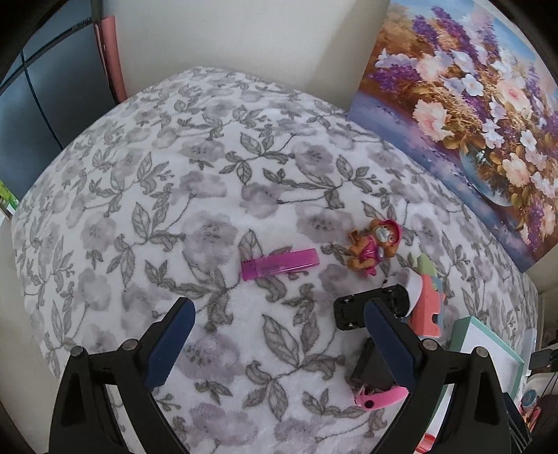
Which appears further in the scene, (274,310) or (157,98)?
(157,98)

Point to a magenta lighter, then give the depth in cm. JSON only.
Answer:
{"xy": [280, 264], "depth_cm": 21.5}

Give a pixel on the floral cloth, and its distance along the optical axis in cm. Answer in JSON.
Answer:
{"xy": [174, 196], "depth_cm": 24.9}

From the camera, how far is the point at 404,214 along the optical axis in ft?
0.897

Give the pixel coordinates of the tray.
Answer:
(488, 335)

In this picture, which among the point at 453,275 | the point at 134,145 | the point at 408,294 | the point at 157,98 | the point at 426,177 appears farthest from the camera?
the point at 157,98

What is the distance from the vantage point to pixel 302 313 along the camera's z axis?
0.204 m

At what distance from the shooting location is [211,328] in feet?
0.616

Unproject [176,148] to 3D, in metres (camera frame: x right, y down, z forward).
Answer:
(-0.161, -0.144, 0.288)

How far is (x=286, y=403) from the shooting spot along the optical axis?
0.530 feet

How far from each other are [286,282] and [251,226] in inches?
2.88

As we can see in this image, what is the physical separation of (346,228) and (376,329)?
171 millimetres

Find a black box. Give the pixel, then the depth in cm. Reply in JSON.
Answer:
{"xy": [370, 367], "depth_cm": 15.4}

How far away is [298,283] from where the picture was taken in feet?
0.713

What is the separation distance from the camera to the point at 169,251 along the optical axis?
21.6 cm

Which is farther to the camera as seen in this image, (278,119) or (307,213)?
(278,119)

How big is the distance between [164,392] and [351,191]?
33.3 cm

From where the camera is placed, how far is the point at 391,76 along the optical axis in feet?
0.850

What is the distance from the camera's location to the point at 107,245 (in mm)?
209

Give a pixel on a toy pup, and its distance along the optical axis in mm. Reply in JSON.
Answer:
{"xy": [375, 246], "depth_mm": 220}

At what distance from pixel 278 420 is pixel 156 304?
171mm

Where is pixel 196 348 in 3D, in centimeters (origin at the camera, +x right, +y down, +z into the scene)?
(-7.8, 10.5, 17.7)

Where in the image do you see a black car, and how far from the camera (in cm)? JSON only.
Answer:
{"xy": [352, 310], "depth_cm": 18.8}
